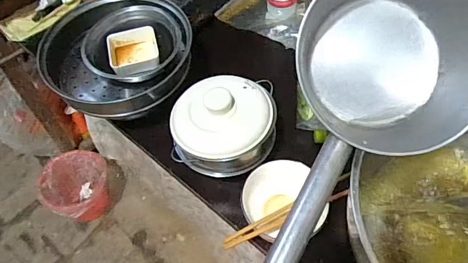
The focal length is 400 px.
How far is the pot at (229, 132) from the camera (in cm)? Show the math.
Edge pixels: (169, 126), (275, 126)
True size ≈ 17.3 cm
Apparent size = 275 - 169 = 106 px
Distance = focal length * true size / apparent size = 400 * 17.3 / 106 = 65.3 cm
